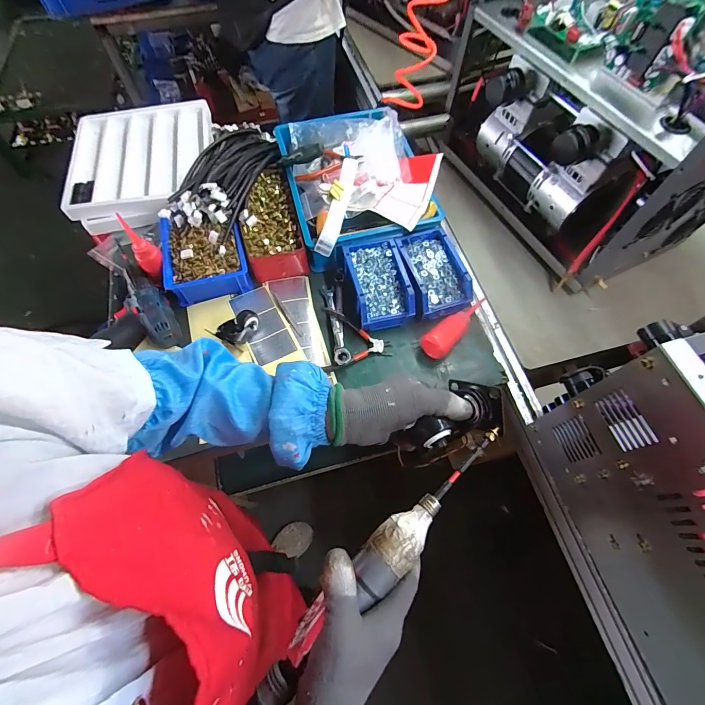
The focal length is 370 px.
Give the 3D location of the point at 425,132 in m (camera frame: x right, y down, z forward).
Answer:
(0.214, -0.642, 1.071)

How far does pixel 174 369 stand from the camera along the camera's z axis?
1.134ft

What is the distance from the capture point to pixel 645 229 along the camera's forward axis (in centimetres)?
61.6

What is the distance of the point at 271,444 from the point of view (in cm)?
35.2

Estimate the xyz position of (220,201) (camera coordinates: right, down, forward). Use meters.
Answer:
(-0.254, -0.292, 0.707)

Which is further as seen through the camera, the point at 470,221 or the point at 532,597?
the point at 532,597

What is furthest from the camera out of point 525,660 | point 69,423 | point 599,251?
point 525,660

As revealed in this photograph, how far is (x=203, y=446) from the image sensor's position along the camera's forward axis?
23.55 inches

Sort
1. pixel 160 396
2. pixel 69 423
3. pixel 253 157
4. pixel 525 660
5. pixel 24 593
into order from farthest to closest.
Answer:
pixel 525 660
pixel 253 157
pixel 160 396
pixel 69 423
pixel 24 593

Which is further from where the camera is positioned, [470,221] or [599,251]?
[470,221]

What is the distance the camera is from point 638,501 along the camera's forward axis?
16.93 inches

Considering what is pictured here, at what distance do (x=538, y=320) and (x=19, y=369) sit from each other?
31.19 inches

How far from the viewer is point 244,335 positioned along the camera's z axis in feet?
2.17

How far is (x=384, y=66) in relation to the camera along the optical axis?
50.60 inches

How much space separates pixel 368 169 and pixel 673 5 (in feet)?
1.63

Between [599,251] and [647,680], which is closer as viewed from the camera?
[647,680]

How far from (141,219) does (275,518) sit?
1000 millimetres

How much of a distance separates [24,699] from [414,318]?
63.1 centimetres

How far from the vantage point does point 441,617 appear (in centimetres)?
133.2

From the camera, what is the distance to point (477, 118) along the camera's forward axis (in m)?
0.87

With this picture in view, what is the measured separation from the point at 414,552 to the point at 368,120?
888 mm

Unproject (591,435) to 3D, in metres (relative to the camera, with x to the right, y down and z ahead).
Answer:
(0.323, 0.112, 0.494)

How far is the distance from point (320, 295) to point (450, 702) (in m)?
1.33
